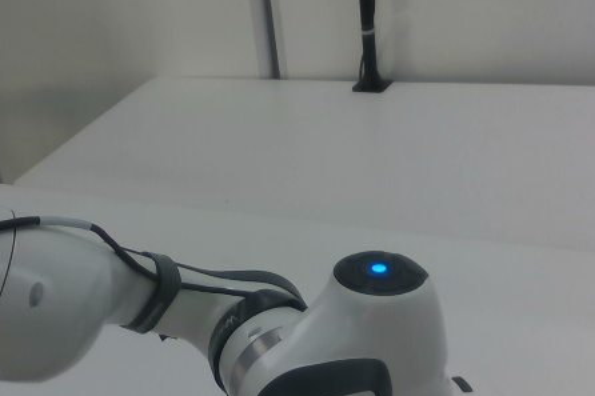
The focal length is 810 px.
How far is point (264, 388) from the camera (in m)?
0.59
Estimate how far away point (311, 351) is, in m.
0.60
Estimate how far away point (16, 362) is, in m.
0.50
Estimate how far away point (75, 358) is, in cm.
52.6
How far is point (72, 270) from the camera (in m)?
0.51
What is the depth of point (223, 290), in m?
0.68
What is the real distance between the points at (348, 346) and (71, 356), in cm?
20.8
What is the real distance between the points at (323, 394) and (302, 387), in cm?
1.6
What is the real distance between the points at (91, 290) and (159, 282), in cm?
13.4
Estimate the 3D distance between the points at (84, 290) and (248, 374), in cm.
16.6
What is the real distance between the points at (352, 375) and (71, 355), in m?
0.21
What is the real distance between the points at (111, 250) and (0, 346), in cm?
13.1
